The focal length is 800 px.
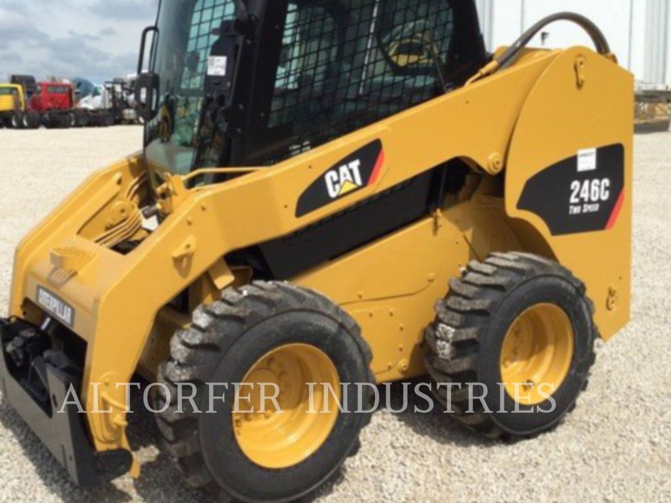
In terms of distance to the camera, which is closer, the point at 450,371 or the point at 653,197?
the point at 450,371

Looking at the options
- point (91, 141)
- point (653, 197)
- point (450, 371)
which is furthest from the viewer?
point (91, 141)

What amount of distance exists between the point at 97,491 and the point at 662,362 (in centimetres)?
347

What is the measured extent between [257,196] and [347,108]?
756mm

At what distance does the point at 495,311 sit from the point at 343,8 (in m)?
1.53

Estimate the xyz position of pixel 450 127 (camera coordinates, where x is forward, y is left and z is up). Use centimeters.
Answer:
(366, -53, 57)

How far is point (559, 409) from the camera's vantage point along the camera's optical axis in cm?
399

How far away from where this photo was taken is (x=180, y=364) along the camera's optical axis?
2963 mm

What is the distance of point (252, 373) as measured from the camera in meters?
3.30

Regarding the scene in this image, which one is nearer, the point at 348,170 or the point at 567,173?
the point at 348,170

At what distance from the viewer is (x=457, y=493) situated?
11.3ft

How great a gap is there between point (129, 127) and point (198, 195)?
34791 mm

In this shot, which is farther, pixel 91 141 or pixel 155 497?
pixel 91 141

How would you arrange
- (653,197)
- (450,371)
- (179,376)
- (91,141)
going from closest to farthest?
(179,376) → (450,371) → (653,197) → (91,141)

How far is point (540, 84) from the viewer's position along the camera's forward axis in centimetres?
387

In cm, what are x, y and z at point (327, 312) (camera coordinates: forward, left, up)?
(323, 3, -24)

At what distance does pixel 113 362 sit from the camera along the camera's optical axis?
2.99 m

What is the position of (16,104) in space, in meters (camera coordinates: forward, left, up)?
(36.89, 15.17, 7.00)

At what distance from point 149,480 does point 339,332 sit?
1098 millimetres

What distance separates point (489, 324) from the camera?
3641 millimetres

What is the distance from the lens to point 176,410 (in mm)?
2936

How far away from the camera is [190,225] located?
9.93ft

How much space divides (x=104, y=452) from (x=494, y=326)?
5.79 ft
